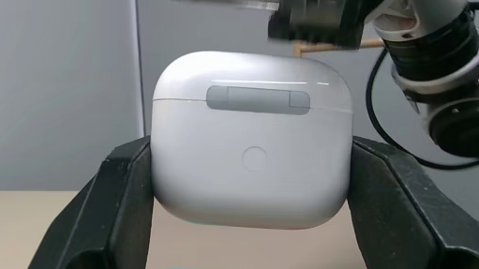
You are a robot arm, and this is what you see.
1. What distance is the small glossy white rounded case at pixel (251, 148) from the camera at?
90 mm
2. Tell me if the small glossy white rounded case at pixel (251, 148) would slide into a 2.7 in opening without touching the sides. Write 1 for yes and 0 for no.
1
